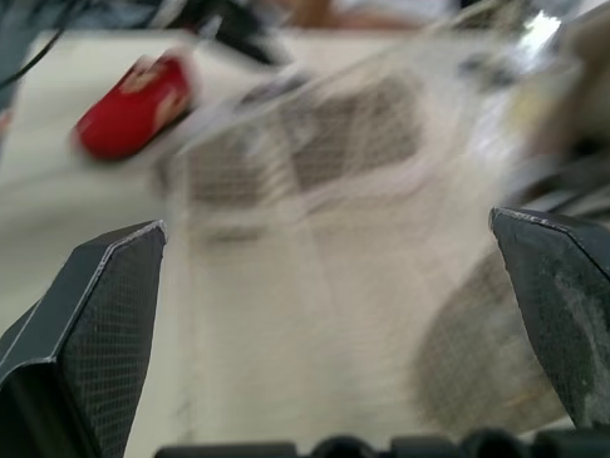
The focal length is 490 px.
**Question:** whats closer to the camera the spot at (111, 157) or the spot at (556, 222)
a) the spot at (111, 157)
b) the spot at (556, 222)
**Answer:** b) the spot at (556, 222)

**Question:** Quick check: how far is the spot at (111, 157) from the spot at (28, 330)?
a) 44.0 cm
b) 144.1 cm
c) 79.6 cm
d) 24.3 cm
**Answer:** a) 44.0 cm

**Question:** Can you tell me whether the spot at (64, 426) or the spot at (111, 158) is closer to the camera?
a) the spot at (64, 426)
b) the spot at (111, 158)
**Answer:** a) the spot at (64, 426)

